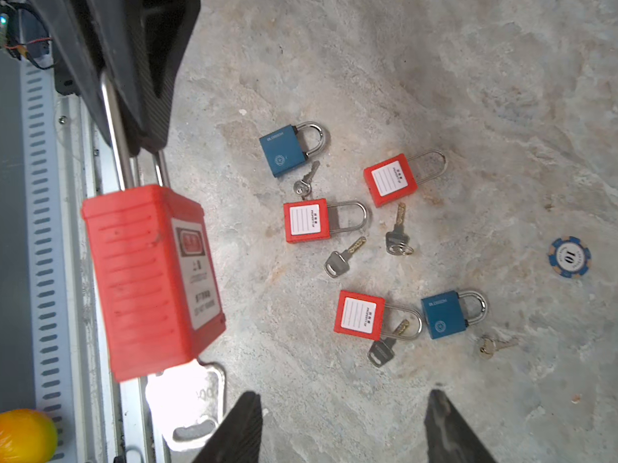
<question>Which way should the camera turn, right or left, for the blue lock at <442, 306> to leave the frame before whatever is at the centre of the current view does?</question>
<answer>left</answer>
<question>Towing the padlock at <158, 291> and the small key at <336, 265> away from the lens together, is the small key at <336, 265> the trailing one?</question>
<answer>no</answer>
<question>From the camera's view, is it untrue that the blue lock is not to the left of the padlock?</question>
<answer>no</answer>
<question>Would the horizontal pixel coordinate of the centre be smaller than that of the padlock?</question>
<answer>no</answer>
<question>Assuming they are the same real size, which would fill less of this camera's frame, the padlock or the blue lock?</question>
<answer>the blue lock</answer>
